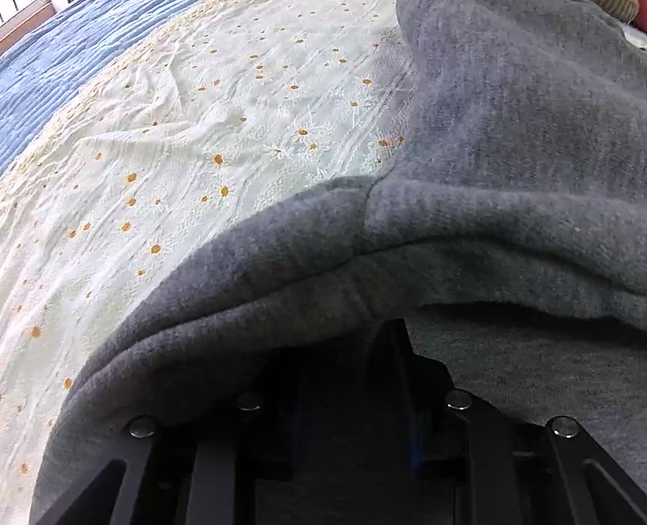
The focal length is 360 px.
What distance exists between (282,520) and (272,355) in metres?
0.05

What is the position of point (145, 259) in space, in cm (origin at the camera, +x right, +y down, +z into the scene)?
(-7.3, 0.0, 13.4)

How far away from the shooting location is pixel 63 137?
0.625ft

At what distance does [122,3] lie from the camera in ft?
1.17

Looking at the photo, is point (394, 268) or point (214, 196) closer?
point (394, 268)

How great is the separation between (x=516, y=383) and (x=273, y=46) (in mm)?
239

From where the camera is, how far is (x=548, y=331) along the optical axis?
0.10 m

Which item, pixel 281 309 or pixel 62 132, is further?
pixel 62 132

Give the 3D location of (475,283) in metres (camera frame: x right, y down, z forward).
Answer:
(0.037, 0.005, 0.082)

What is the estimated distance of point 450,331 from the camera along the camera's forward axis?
0.10m

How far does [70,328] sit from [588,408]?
7.38 inches

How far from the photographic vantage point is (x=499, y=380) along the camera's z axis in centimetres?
9.5

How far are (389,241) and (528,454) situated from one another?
58 millimetres

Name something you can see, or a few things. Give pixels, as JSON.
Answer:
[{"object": "ribbed light-blue bedspread", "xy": [37, 56]}]

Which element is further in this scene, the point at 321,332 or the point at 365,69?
the point at 365,69

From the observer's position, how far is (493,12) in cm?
10.9

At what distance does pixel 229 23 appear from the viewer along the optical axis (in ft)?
0.80

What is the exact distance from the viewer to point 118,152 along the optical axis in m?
0.17
